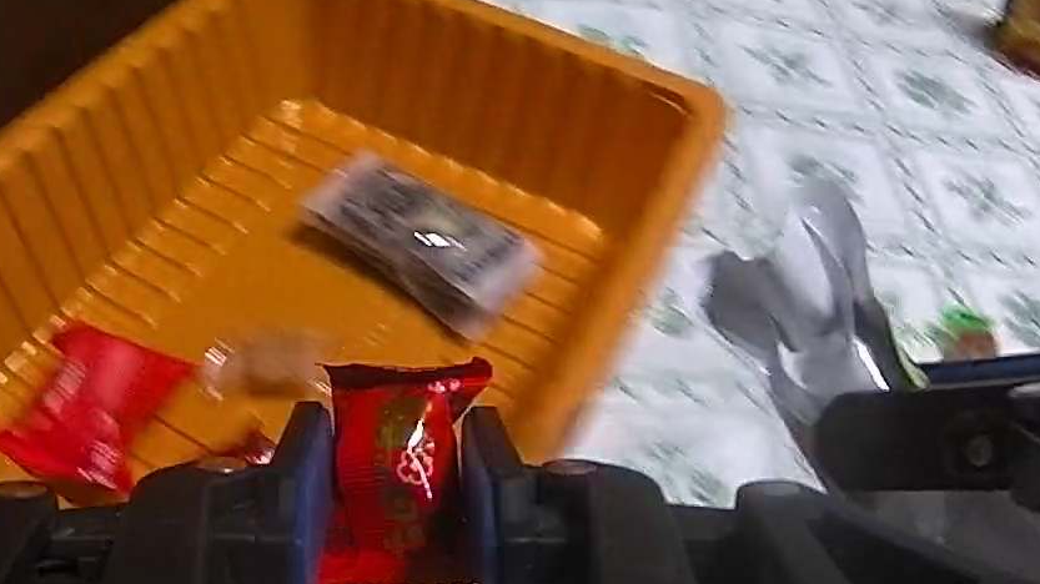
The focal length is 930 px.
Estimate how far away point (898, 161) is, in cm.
42.6
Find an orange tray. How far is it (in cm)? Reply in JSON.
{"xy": [526, 34], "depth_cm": 36.6}
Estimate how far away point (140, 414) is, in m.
0.278
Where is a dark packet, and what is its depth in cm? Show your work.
Position in the image: (420, 240)
Opposite edges: (388, 282), (450, 196)
Size in the image = √((450 - 388)² + (282 - 196)²) = 106 px
True size ≈ 4.0 cm
Depth = focal length · true size / size in the image = 930 · 4.0 / 106 = 35.1 cm
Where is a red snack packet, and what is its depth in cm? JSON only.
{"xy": [395, 477], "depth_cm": 13.2}
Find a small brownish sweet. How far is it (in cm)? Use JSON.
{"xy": [270, 365], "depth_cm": 30.3}
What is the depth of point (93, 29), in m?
1.736
